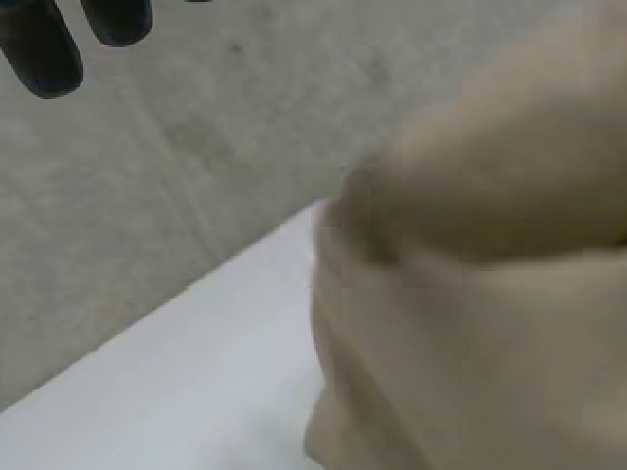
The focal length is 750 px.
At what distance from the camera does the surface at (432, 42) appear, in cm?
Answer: about 71.8 centimeters
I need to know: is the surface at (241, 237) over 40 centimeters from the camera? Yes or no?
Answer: yes
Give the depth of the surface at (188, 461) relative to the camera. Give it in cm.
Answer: about 42.9 centimeters
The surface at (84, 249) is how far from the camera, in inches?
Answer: about 23.6 inches
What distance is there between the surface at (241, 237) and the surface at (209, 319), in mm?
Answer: about 108 millimeters
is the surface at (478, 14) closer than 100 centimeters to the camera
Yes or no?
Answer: yes
